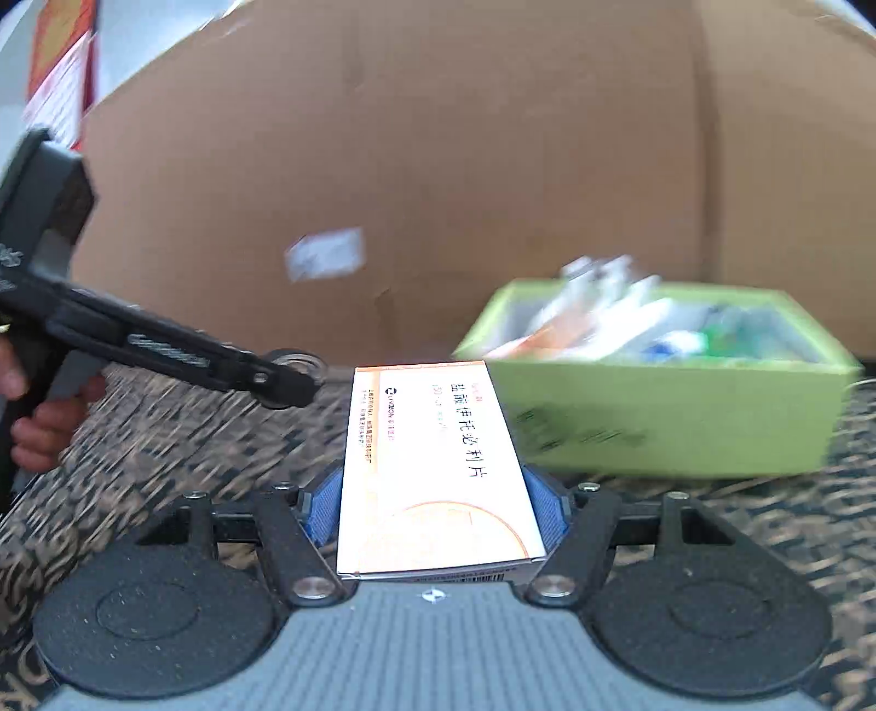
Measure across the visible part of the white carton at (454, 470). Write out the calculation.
Physical size ≈ 4.9 cm
Endpoints: (343, 471), (520, 470)
Size in the image = √((520 − 343)² + (471 − 470)²) = 177 px
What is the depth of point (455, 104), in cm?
32.5
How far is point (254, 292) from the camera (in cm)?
46.1
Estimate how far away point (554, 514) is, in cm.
9.1
